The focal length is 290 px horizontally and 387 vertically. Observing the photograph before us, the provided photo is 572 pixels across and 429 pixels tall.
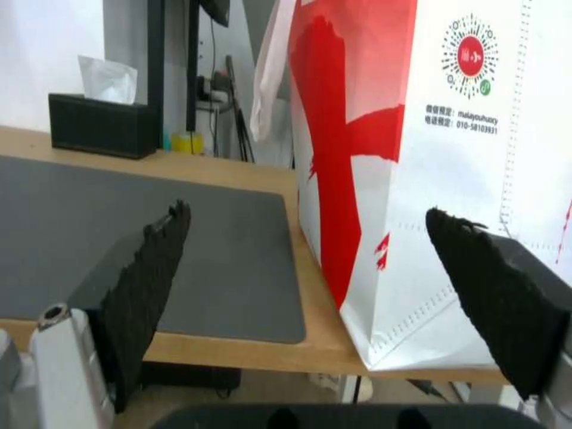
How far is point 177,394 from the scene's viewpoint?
1.191 m

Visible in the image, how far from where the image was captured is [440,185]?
215 millimetres

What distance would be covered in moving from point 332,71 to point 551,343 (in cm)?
20.9

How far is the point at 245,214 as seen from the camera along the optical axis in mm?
504

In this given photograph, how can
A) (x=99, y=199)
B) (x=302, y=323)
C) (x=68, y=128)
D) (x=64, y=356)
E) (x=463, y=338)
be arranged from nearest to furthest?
(x=64, y=356)
(x=463, y=338)
(x=302, y=323)
(x=99, y=199)
(x=68, y=128)

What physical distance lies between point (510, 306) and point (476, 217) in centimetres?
15.9

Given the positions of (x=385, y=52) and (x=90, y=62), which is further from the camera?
(x=90, y=62)

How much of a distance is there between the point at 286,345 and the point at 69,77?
88.5cm

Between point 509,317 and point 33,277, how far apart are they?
1.214ft

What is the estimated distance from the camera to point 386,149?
0.705ft

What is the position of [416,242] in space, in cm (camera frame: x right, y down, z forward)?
(10.2, 1.6, 22.3)

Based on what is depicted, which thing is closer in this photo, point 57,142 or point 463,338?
point 463,338

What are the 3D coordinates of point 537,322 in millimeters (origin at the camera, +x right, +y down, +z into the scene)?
(68, 22, 76)

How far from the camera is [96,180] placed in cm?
53.2

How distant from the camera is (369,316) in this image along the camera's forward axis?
0.781ft

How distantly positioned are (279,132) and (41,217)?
2.744 metres

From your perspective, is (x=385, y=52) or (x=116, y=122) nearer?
(x=385, y=52)

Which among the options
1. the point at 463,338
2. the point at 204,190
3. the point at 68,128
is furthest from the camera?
the point at 68,128

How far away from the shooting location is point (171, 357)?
0.255 metres

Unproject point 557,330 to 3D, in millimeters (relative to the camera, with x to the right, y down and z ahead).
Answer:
(69, 22, 72)

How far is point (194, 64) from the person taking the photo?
135.7 centimetres

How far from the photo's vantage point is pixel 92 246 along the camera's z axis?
0.342 metres

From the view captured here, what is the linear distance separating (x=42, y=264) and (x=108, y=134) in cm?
45.2
